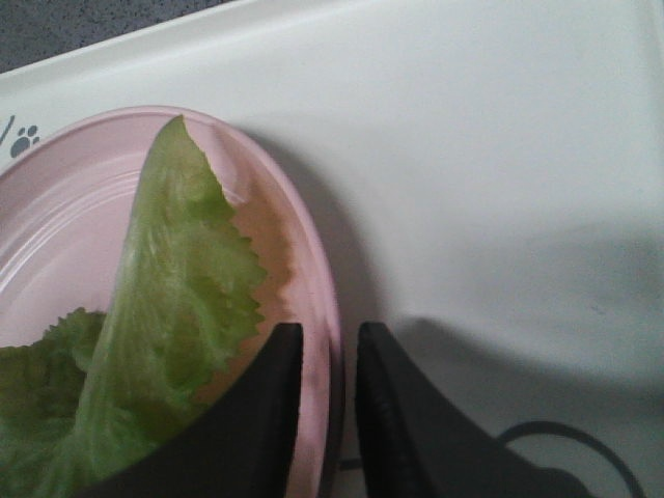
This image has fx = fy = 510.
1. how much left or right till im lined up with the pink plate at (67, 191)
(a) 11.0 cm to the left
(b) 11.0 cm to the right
a
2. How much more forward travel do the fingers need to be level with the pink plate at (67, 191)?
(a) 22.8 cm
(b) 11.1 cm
b
